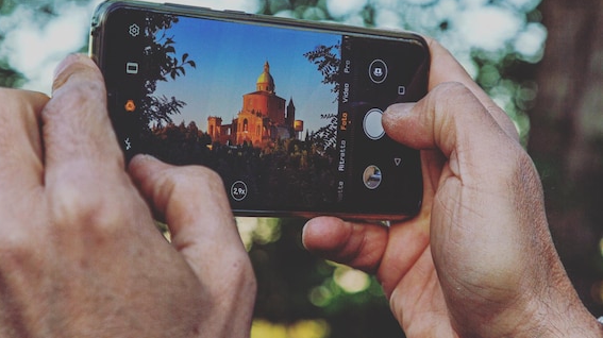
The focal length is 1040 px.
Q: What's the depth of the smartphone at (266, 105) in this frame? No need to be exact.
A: ~47 cm.
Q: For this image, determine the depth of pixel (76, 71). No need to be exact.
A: ~37 cm.
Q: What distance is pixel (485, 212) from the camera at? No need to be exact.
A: ~43 cm.
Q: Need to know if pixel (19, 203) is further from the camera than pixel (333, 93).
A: No.
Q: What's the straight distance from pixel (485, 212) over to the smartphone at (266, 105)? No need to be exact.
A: ~11 cm.
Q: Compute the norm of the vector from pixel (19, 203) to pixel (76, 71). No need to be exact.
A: ~6 cm.
